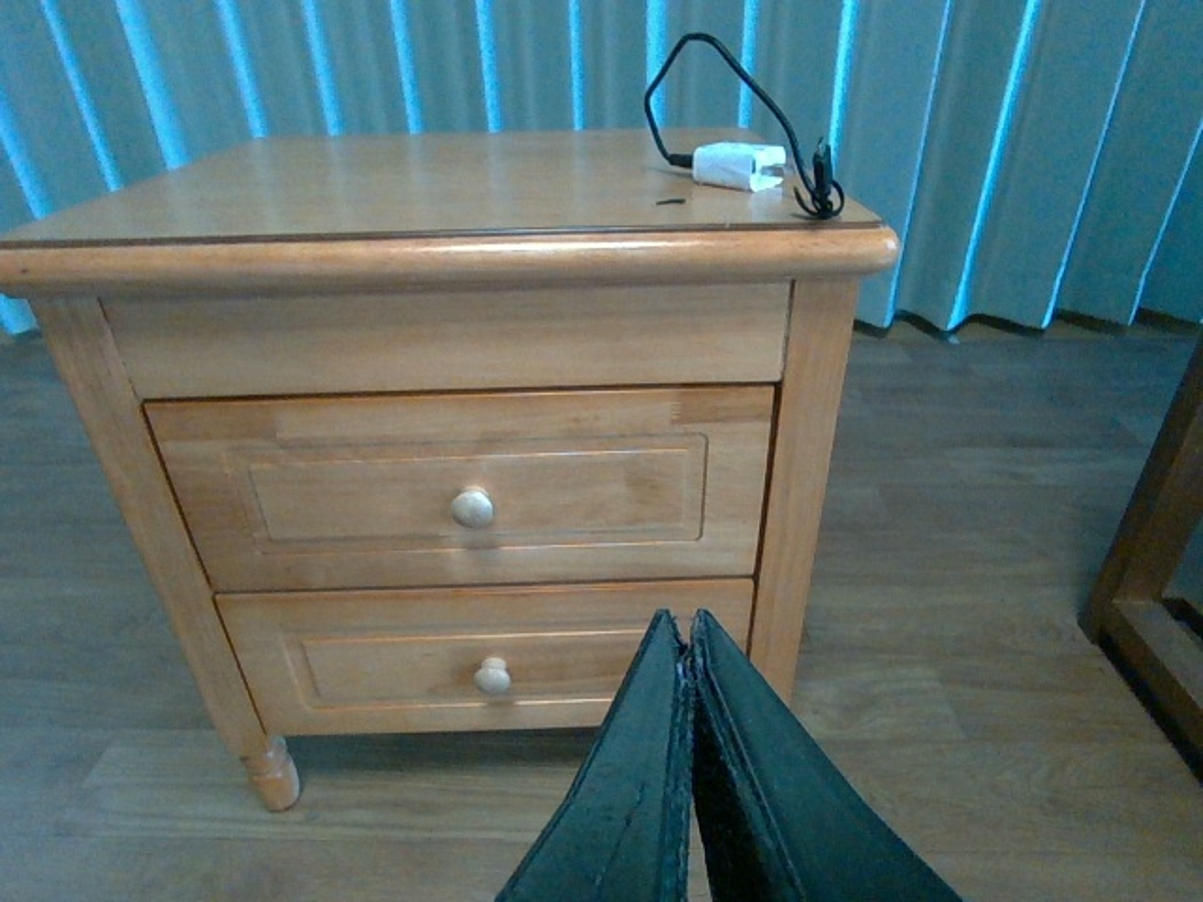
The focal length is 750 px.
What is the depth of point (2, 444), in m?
1.206
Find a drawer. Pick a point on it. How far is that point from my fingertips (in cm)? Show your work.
Where the fingertips would meet: pixel (661, 628), depth ≈ 10.0 cm
Drawer: pixel (307, 493), depth ≈ 46.6 cm
Ahead = object depth − fingertip depth = 46.6 − 10.0 = 36.6 cm
Right of the fingertips ≈ -19.3 cm
Down from the fingertips ≈ -0.2 cm
Straight-line distance = √(ahead² + right² + down²) = √(36.6² + (-19.3)² + (-0.2)²) = 41.4 cm
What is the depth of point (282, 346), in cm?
41.3
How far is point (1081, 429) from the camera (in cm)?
120.9
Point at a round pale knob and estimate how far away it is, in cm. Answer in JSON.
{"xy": [491, 677], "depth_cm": 53.2}
